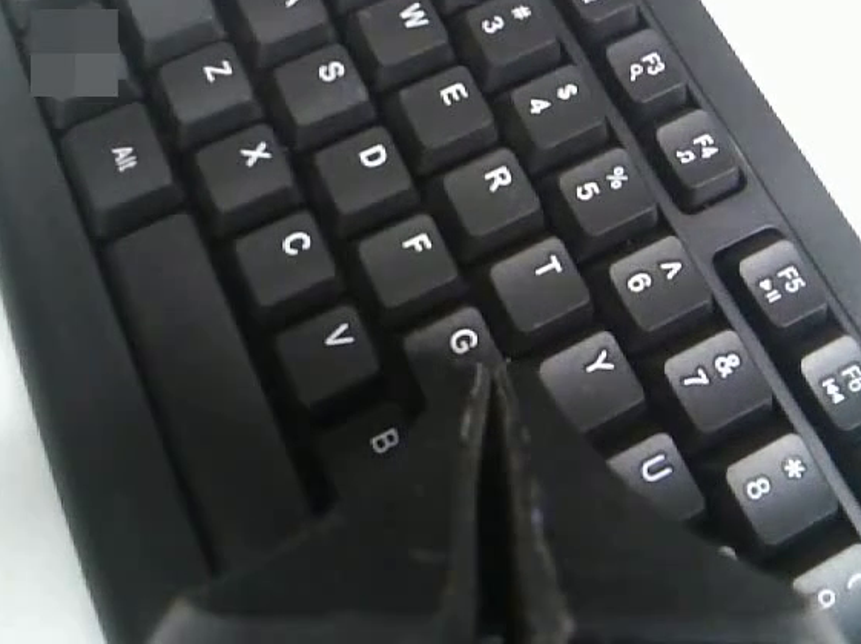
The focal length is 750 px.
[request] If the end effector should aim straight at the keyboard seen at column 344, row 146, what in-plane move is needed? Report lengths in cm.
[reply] 2.6 centimetres left / 4.2 centimetres up
